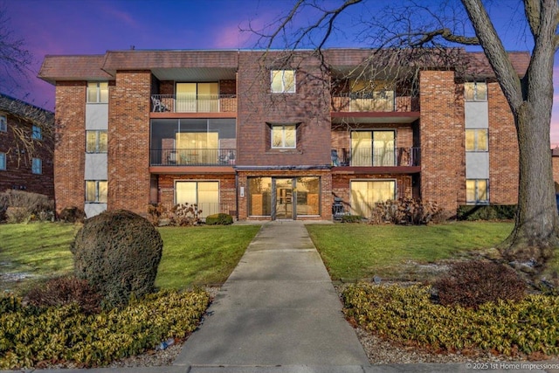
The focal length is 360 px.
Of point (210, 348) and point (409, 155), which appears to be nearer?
point (210, 348)

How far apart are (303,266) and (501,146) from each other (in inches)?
704

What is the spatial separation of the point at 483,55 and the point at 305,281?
18779 millimetres

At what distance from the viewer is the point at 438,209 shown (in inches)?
697

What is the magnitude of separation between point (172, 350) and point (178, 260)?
209 inches

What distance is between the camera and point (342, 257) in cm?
927

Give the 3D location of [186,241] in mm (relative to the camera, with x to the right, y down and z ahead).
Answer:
(-3142, 1859, 12188)

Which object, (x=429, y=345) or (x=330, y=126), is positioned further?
(x=330, y=126)

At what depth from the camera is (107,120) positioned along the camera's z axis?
69.4 ft

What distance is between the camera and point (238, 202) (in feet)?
64.2

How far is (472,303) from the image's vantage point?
5.00 meters

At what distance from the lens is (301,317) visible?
199 inches

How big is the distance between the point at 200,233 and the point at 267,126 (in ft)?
26.4

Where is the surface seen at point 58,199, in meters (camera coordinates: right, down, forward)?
(-13.07, 0.77, 21.30)

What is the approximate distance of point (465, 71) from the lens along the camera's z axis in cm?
1881

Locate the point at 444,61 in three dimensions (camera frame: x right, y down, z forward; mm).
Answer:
(7026, -5330, 15398)

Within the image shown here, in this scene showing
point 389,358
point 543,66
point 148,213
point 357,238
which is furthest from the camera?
point 148,213

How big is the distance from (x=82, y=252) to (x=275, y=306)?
2.96 meters

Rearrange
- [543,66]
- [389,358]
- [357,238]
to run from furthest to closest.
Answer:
[357,238] > [543,66] > [389,358]

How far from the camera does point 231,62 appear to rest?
1966 centimetres

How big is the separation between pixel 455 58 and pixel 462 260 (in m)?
12.5

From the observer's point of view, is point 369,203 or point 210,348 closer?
point 210,348

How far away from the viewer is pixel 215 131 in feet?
69.6
